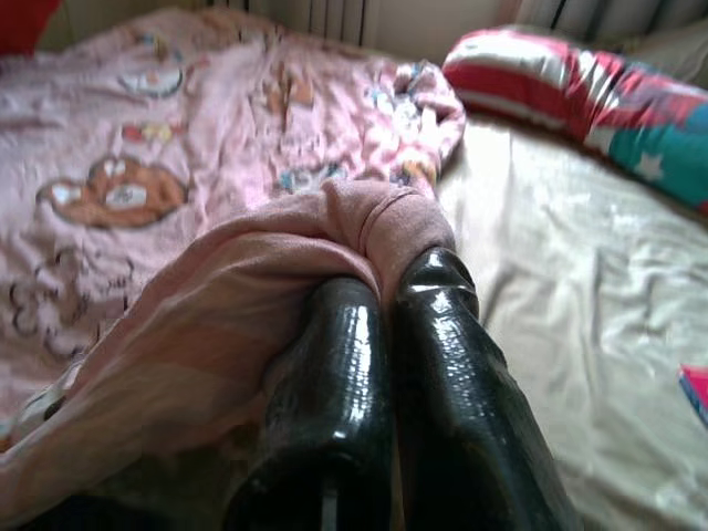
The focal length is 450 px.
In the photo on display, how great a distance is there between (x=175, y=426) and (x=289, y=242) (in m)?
0.051

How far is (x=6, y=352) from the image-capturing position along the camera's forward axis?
1.371 ft

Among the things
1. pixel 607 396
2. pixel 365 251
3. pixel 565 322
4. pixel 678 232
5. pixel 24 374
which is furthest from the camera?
pixel 678 232

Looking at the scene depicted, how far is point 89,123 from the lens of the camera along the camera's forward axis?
29.55 inches

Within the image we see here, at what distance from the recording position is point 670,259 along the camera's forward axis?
0.751m

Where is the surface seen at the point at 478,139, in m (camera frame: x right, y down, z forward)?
(0.287, -0.273, 1.011)

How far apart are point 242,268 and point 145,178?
0.611 m

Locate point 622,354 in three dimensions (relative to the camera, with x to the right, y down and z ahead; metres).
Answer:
(0.334, 0.118, 0.544)

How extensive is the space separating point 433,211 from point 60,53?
1.131 meters

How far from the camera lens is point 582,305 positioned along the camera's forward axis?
1.998 feet

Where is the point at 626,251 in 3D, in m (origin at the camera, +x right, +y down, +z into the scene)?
(0.466, -0.013, 0.748)

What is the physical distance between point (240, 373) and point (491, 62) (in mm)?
1181

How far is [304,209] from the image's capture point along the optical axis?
104mm

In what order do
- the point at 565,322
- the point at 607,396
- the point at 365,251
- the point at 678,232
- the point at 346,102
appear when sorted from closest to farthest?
the point at 365,251 < the point at 607,396 < the point at 565,322 < the point at 678,232 < the point at 346,102

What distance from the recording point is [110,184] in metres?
0.608

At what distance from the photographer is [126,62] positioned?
0.954m

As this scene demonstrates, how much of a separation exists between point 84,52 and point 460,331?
3.769 feet

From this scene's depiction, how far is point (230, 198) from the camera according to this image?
1.997 ft

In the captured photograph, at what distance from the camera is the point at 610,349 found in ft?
1.802

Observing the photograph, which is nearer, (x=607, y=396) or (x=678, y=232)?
(x=607, y=396)

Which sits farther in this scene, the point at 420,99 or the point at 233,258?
the point at 420,99

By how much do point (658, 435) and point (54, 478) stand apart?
1.756 ft

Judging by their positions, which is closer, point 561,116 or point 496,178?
point 496,178
